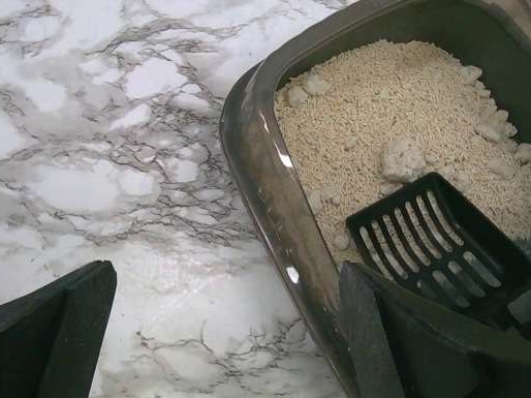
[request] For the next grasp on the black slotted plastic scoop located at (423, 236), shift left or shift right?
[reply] The answer is right.
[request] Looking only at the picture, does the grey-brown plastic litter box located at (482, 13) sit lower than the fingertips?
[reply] No.
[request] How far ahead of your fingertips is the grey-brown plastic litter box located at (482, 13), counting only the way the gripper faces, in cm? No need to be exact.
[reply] Roughly 24 cm ahead of the tips.
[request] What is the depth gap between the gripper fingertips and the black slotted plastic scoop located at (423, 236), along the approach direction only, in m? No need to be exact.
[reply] Something like 0.13 m.
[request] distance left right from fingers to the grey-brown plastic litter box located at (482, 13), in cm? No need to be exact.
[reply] Just about 19 cm right.
